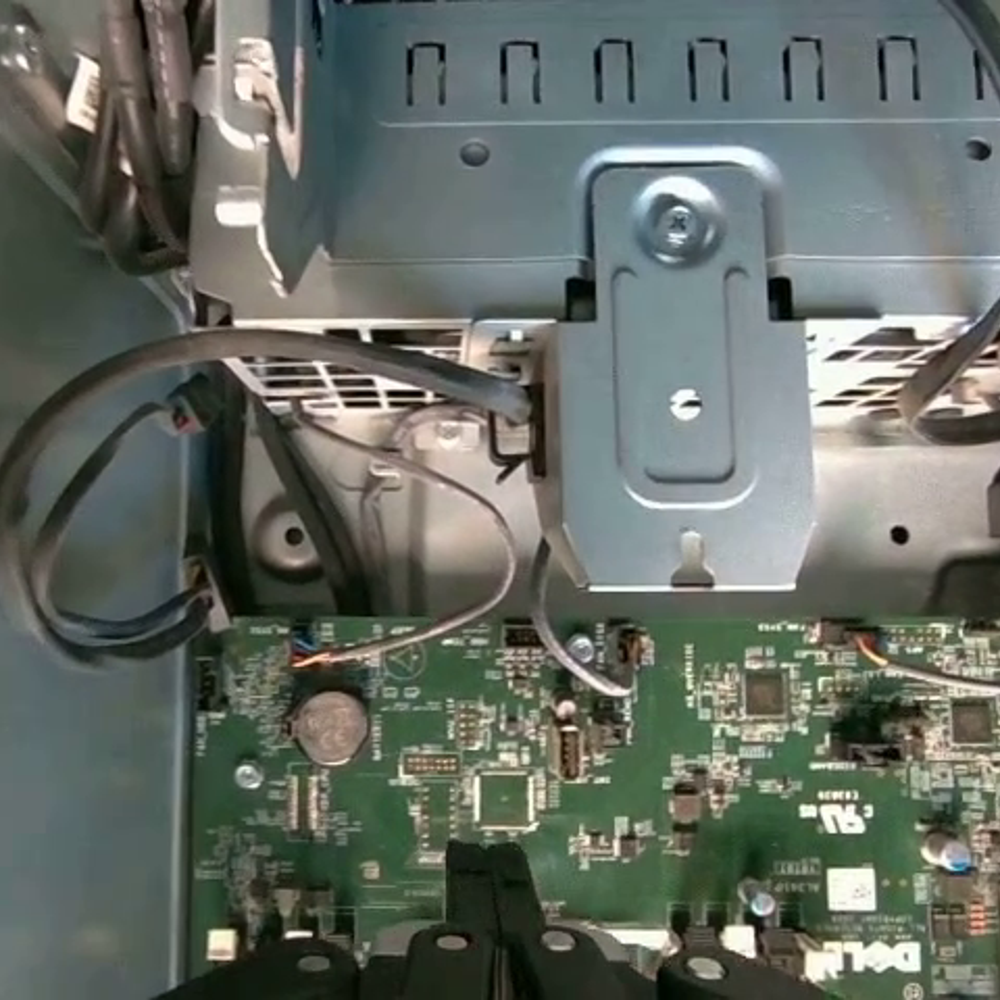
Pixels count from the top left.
A ruler laid along the metal bracket at pixel (678, 484) would read about 82mm.
The depth of the metal bracket at pixel (678, 484) is 156mm.
A grasp on the metal bracket at pixel (678, 484) requires a jaw opening of about 49mm.
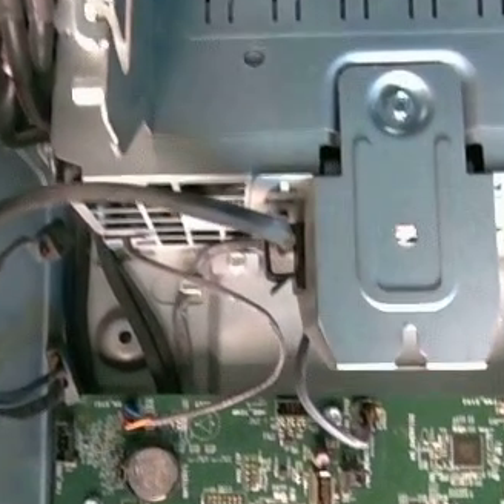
The depth of the metal bracket at pixel (401, 294) is 160mm.
